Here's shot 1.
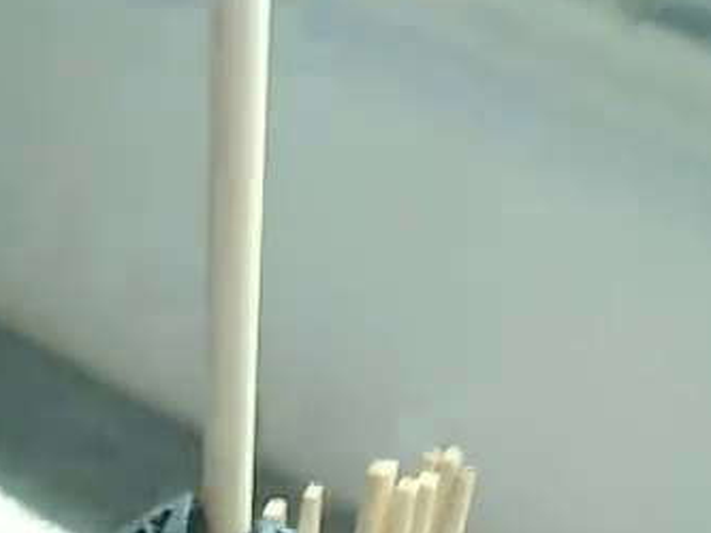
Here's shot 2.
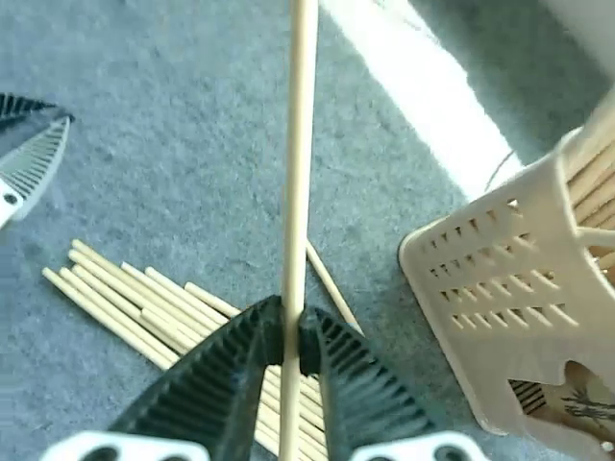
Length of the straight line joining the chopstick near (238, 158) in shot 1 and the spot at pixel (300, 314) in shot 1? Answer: The distance is about 14.8 in.
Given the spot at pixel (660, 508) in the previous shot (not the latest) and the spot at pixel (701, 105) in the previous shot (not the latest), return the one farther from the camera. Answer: The spot at pixel (660, 508) in the previous shot (not the latest) lies farther out.
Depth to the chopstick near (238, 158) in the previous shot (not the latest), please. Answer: 4.4 in from the camera.
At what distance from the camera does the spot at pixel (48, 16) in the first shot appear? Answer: Roughly 19.0 in from the viewpoint.
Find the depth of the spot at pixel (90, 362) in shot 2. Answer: I'd estimate 9.9 in.
